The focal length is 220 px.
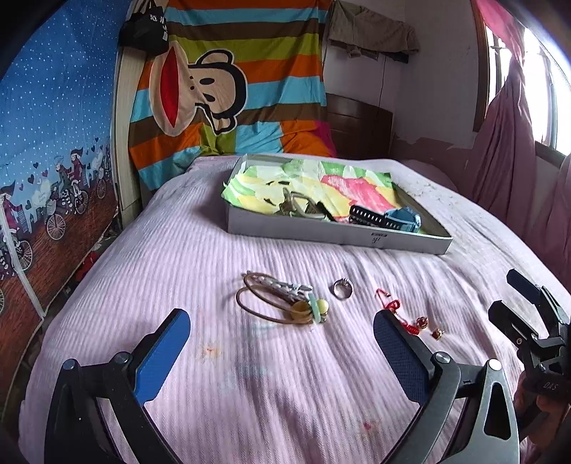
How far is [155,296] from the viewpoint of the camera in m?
0.14

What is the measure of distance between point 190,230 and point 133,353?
162mm

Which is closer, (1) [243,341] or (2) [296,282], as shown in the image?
(1) [243,341]

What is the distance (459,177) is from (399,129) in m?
0.81

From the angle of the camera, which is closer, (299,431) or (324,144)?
(299,431)

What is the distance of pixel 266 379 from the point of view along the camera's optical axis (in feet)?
0.38

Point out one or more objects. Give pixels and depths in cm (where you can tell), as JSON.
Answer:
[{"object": "bed", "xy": [178, 250], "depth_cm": 18.0}, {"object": "ring", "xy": [343, 289]}]

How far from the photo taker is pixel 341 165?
44.5cm

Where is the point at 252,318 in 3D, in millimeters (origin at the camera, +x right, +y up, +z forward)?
(-22, -51, 153)

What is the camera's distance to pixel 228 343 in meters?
0.13

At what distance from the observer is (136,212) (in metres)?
1.21

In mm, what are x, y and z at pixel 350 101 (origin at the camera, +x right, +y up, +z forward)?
(542, 1157, 1388)

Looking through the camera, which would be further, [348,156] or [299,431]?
[348,156]

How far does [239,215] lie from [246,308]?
0.11 m

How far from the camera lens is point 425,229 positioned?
13.57 inches

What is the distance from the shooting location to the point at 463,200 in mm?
449

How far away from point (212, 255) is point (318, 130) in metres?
1.44

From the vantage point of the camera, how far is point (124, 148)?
3.044 feet
